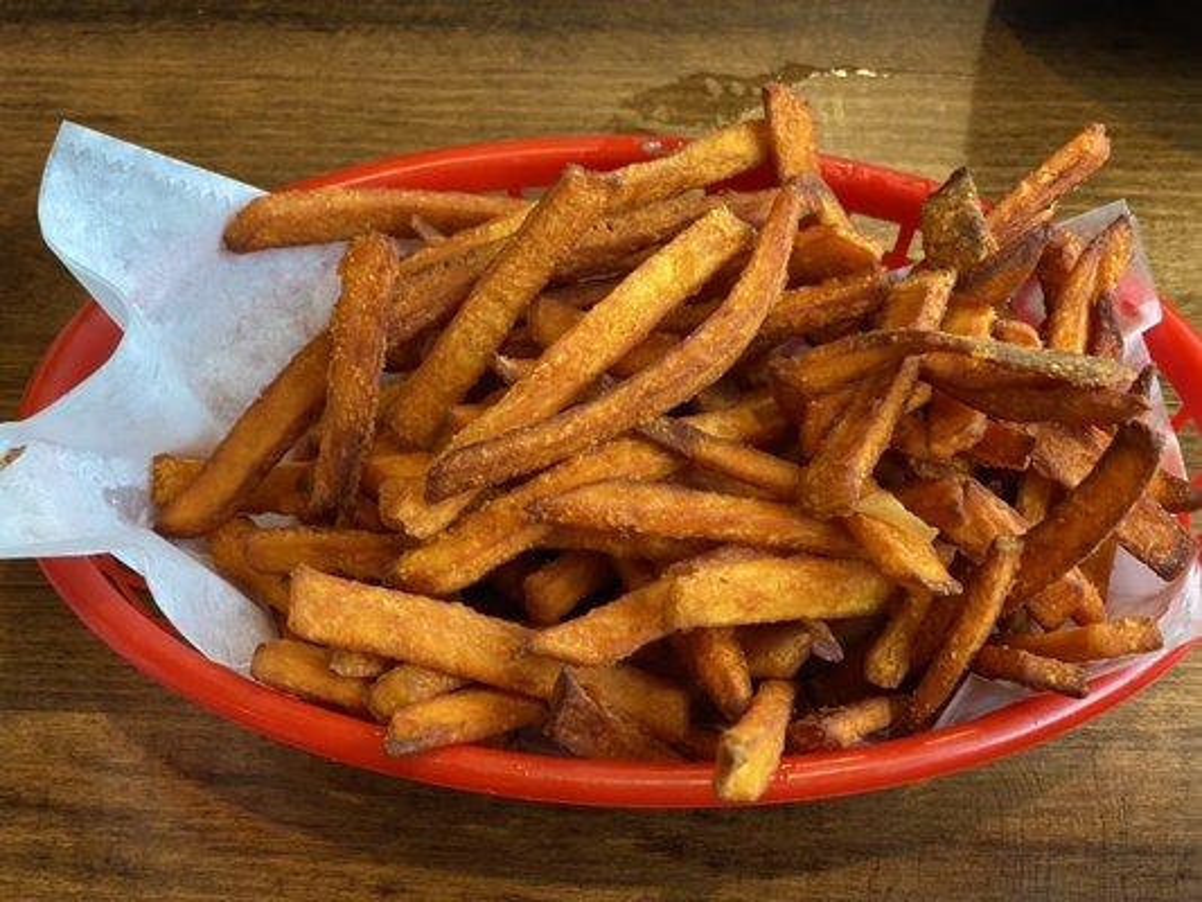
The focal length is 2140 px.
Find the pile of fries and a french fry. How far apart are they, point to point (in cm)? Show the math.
Pile of fries: pixel (686, 463), depth ≈ 41.4 cm
French fry: pixel (639, 386), depth ≈ 40.5 cm
Gap across the image ≈ 1.7 cm
Depth gap = 41.4 - 40.5 = 0.9 cm
Distance = sqrt(gap across the image^2 + depth gap^2) = sqrt(1.7^2 + 0.9^2) = 1.9 cm
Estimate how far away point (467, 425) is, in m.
0.415
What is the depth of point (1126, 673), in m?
0.415
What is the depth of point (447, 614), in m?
0.406
